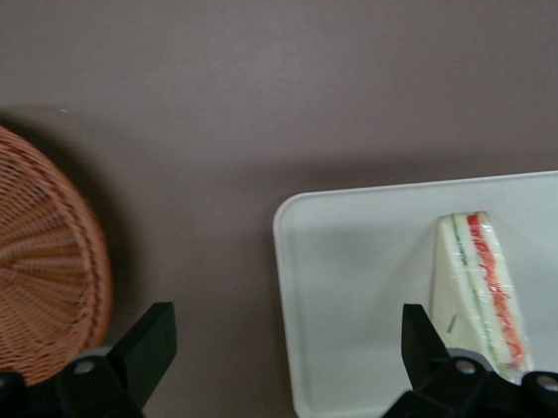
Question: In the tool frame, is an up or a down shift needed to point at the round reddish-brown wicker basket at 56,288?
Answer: down

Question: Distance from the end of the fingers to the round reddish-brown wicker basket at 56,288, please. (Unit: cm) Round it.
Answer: about 32 cm

